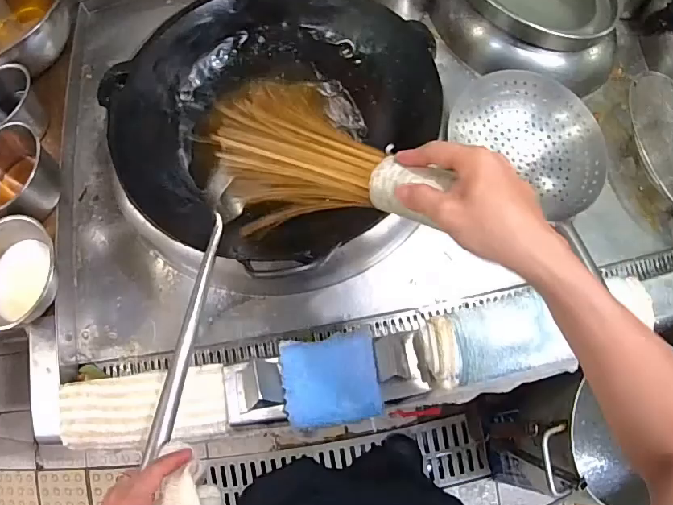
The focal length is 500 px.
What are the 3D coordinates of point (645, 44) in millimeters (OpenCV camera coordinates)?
(680, -442, 844)

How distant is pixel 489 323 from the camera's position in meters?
0.581

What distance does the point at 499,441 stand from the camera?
933 millimetres

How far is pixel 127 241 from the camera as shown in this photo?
75.3cm

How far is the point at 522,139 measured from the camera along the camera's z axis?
2.472ft

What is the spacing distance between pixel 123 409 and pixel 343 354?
0.989ft

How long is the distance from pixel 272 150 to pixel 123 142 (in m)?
0.296

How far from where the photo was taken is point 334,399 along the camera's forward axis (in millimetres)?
576

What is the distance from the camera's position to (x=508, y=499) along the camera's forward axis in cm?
125.9

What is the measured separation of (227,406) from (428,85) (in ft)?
1.597

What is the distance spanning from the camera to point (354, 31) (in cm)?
70.5

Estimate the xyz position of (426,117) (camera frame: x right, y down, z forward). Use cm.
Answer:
(11.8, -17.4, 61.7)

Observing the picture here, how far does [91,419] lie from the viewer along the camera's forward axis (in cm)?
58.0

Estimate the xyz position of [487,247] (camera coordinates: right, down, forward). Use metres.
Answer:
(0.105, -0.004, 0.333)

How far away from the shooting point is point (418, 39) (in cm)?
63.3

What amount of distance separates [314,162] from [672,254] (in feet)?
2.224

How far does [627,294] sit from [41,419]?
837 mm
